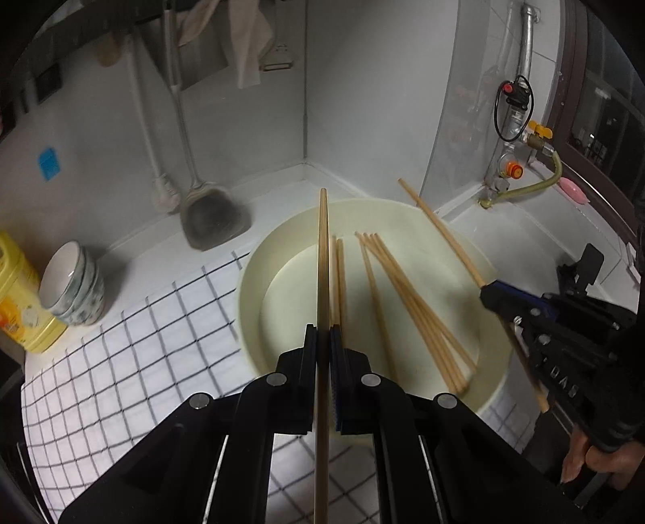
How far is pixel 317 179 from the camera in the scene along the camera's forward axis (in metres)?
0.461

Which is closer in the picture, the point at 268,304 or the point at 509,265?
the point at 268,304

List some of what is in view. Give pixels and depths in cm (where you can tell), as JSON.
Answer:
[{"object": "cream basin", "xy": [258, 278], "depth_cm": 26.1}, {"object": "black grid", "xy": [133, 363], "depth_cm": 23.1}, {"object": "yellow detergent bottle", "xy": [18, 298]}, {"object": "wooden chopstick", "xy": [323, 258]}, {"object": "metal spatula", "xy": [214, 218], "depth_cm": 32.8}]

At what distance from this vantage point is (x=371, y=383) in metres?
0.073

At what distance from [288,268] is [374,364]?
0.155 meters

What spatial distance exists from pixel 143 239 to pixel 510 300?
48.8cm

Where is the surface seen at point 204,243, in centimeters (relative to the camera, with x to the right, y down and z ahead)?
(-17.8, -3.9, 34.2)

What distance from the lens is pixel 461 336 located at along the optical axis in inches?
9.81

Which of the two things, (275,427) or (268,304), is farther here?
(268,304)

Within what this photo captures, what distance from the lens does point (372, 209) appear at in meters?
0.323

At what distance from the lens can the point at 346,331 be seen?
255mm

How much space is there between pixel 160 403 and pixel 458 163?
52.7cm

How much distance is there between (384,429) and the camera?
0.176ft

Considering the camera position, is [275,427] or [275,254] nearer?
[275,427]

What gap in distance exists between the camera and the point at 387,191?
352 millimetres

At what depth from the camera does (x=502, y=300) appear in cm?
13.4

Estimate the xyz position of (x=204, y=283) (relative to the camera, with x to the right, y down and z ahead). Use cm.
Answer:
(-15.6, 1.8, 30.1)

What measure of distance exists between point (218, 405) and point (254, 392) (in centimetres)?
1.4
